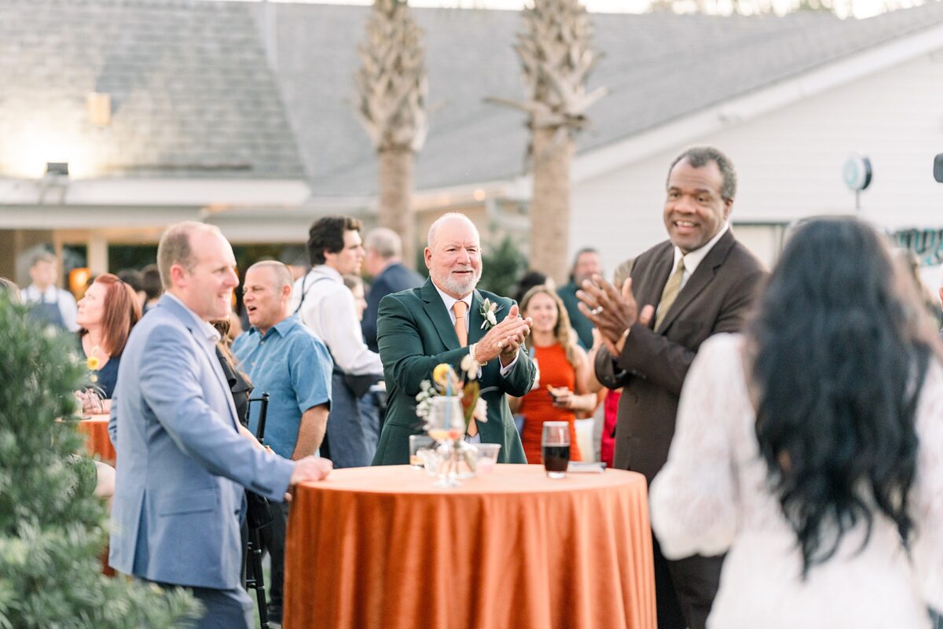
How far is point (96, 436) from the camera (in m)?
8.094
